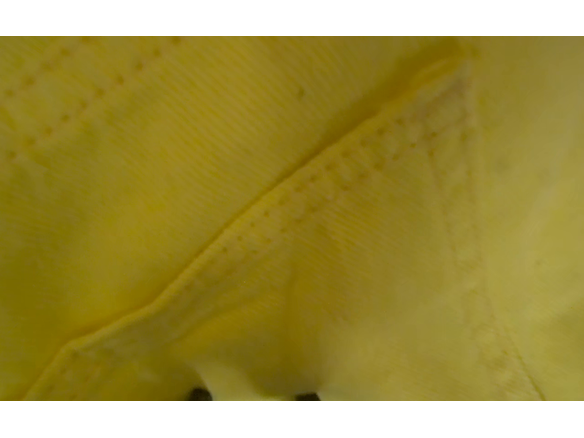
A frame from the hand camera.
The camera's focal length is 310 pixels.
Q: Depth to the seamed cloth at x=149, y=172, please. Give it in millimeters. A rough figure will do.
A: 67 millimetres from the camera.
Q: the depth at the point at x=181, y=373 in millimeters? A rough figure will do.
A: Roughly 81 millimetres.
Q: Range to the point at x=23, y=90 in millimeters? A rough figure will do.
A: That's 55 millimetres.
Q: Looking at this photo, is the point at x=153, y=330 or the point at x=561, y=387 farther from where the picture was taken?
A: The point at x=561, y=387, I'd say.
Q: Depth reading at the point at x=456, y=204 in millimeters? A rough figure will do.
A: 84 millimetres or so.
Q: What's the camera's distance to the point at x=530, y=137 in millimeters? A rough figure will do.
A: About 82 millimetres.
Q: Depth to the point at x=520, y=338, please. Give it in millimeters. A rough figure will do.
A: That's 99 millimetres.
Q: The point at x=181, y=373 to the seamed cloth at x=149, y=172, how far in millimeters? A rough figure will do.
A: Roughly 52 millimetres.
